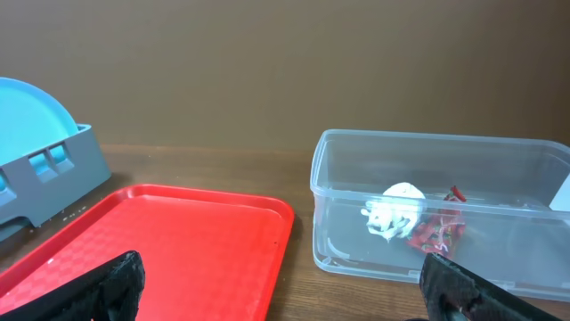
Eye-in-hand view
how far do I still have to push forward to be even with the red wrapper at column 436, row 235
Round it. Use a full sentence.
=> Looking down the gripper's axis, the fingertips are behind the red wrapper at column 436, row 235 by 16 cm.
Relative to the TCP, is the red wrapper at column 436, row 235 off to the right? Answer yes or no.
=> Yes.
